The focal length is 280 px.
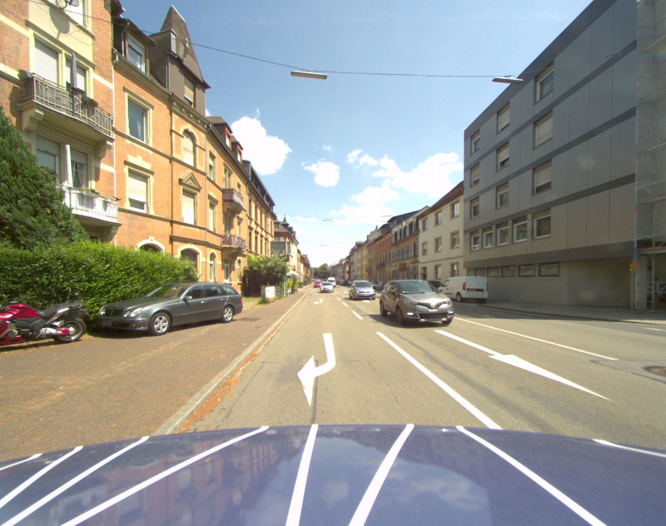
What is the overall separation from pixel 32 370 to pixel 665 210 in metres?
20.2

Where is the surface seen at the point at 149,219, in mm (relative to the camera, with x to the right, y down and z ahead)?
(-9064, -2084, 13470)

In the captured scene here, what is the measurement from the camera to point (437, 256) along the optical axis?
32913mm

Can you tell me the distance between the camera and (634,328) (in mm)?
9668

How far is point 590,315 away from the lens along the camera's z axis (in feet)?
40.1

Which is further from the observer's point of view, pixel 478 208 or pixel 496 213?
pixel 478 208

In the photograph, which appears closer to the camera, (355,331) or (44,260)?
(44,260)

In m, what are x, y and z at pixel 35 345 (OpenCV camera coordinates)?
(-6.38, 1.77, 5.51)

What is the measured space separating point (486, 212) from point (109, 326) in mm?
24588

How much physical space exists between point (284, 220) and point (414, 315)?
169 feet

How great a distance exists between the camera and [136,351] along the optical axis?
19.9ft

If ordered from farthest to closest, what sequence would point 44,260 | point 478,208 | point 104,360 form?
point 478,208, point 44,260, point 104,360

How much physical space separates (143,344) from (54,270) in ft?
8.89

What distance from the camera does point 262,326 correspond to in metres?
10.1

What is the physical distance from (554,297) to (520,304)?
6.07ft

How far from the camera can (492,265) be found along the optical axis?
21962 millimetres

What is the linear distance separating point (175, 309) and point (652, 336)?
13218 mm

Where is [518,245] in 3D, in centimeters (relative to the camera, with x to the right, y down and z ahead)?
(1203, -108, 1942)

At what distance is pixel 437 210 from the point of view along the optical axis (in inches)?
1317

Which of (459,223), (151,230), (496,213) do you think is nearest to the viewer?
(151,230)

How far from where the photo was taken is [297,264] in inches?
3125

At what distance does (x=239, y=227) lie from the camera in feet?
82.2

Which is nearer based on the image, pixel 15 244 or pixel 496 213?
pixel 15 244
